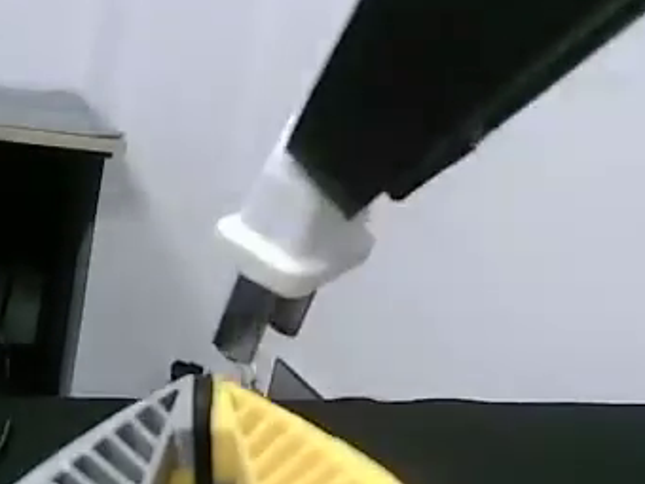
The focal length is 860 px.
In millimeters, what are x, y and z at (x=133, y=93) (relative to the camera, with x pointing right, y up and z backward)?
(-392, 308, -1760)

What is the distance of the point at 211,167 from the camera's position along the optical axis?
1864mm

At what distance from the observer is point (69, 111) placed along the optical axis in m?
1.884

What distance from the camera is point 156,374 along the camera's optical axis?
77.99 inches

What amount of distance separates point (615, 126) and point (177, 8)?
987mm

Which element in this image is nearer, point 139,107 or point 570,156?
point 570,156

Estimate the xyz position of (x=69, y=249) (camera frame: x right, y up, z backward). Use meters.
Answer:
(-0.592, -0.018, -1.968)

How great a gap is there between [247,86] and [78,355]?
2.490ft

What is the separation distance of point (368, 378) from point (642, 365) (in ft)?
1.937

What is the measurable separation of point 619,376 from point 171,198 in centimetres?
117.4

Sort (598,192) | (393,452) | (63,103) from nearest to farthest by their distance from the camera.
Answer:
(393,452), (598,192), (63,103)

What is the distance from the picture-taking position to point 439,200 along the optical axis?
1.277 m

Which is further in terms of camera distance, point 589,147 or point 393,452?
point 589,147

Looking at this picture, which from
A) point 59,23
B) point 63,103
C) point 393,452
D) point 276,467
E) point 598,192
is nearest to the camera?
point 276,467

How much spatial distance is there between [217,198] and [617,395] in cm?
112.7

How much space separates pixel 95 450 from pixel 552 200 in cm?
99.3

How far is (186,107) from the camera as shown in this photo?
1.783 metres

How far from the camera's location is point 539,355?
1053 millimetres

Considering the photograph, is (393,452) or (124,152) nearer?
(393,452)

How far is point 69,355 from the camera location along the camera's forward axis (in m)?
1.990

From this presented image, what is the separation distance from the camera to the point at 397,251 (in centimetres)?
137.3

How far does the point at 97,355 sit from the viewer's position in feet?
6.518

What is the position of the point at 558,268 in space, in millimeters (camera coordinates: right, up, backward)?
(274, -31, -1032)
